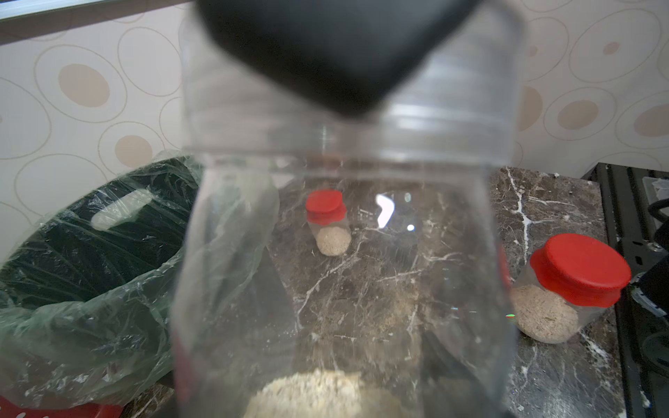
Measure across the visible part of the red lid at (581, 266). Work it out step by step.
Physical size ~ 7.2 cm
Opposite edges: (563, 297), (597, 240)
Size in pixels = sqrt((597 - 563)**2 + (297 - 240)**2) = 66 px
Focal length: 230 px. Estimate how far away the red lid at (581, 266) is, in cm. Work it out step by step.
Depth = focal length * physical size / size in pixels = 230 * 7.2 / 66 = 25.1 cm
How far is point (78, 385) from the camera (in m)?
0.17
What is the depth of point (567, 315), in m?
0.25
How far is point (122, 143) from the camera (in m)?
0.44
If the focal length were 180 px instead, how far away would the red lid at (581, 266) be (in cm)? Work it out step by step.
Depth = focal length * physical size / size in pixels = 180 * 7.2 / 66 = 19.6 cm
